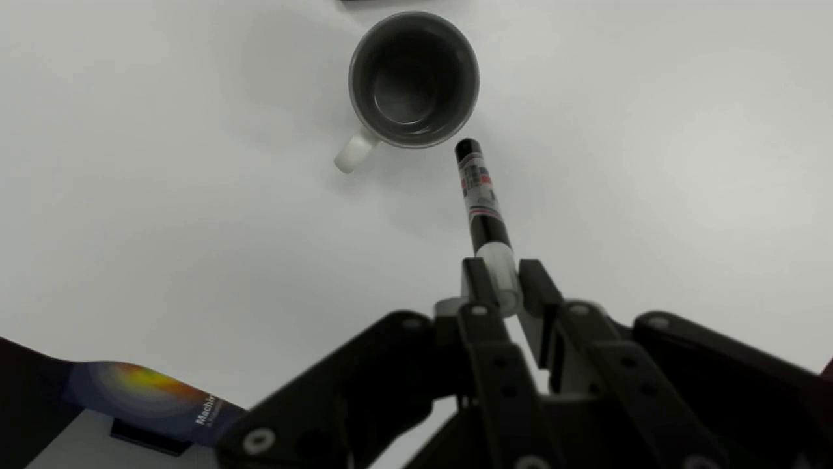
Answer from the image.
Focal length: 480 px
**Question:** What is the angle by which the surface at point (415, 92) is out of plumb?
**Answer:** About 88 degrees.

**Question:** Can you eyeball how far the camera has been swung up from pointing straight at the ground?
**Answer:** About 15 degrees.

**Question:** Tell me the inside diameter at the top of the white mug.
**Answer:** About 7.3 cm.

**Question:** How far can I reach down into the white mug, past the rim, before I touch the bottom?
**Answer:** About 12.5 cm.

